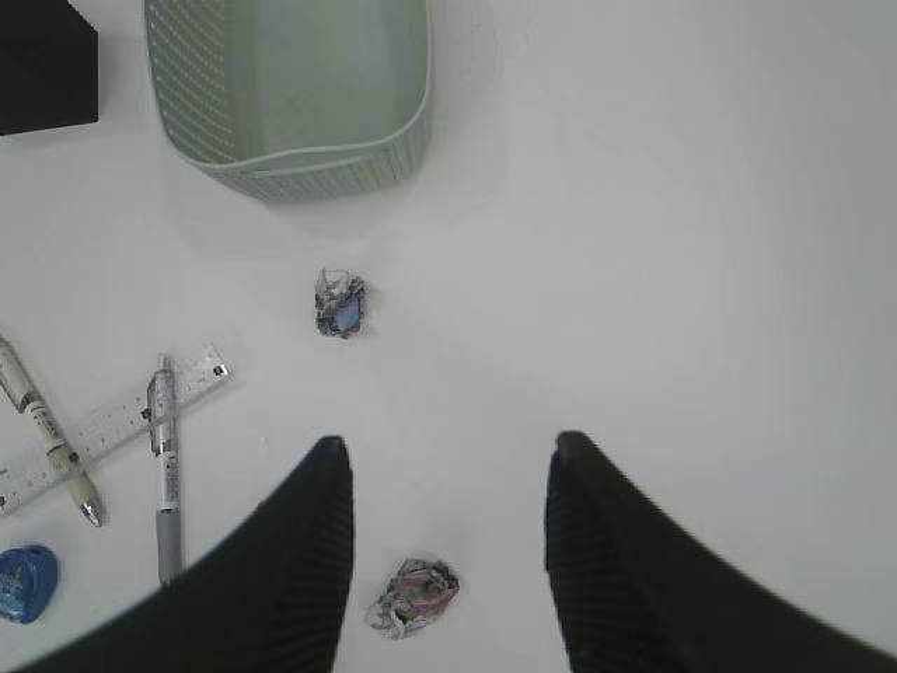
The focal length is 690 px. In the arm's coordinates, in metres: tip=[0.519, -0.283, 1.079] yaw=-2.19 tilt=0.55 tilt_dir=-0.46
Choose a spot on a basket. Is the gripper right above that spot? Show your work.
Basket: at (290, 98)
Going straight down, the gripper lands at: (483, 408)
Error right in the picture ~ -0.128 m
Error up in the picture ~ 0.209 m
Picture right, in the arm's axes = (cos(yaw), sin(yaw)) = (cos(-2.19), sin(-2.19)) = (-0.580, -0.814)
Picture up, in the arm's axes = (-sin(yaw), cos(yaw)) = (0.814, -0.580)
Move = error right * picture right + error up * picture up = -0.128 * (-0.580, -0.814) + 0.209 * (0.814, -0.580) = (0.244, -0.017) m
New position = tip + move = (0.519, -0.283) + (0.244, -0.017) = (0.763, -0.300) m
Length of the move = sqrt(0.244**2 + (-0.017)**2) = 0.245 m
Lined up (within 0.02 m)? 0.245 >= 0.02, so no
